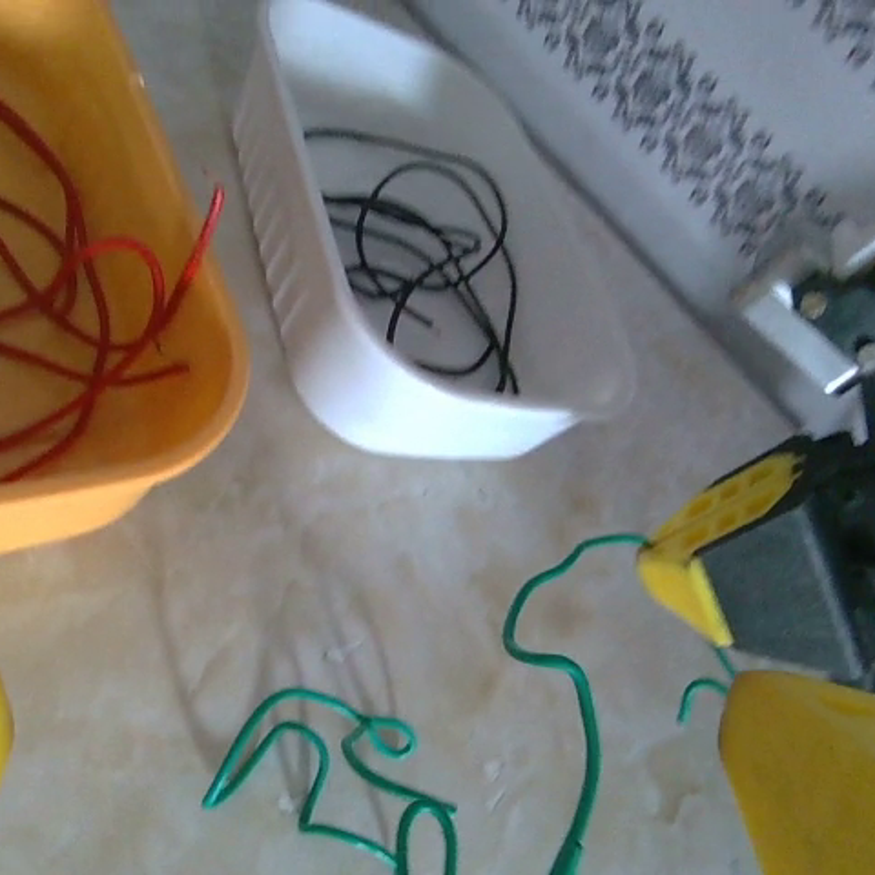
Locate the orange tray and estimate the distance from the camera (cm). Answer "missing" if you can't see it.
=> <4, 520>, 17.0cm
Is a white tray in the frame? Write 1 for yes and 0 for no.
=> 1
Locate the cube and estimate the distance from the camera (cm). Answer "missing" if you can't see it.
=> missing
